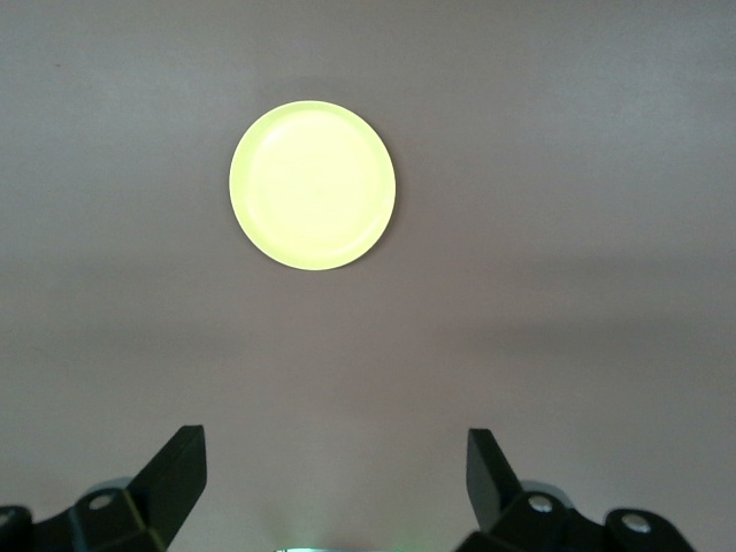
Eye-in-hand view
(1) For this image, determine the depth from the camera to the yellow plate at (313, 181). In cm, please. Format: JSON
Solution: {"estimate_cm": 50.1}
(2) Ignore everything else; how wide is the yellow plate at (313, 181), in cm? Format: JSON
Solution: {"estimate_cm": 18.4}
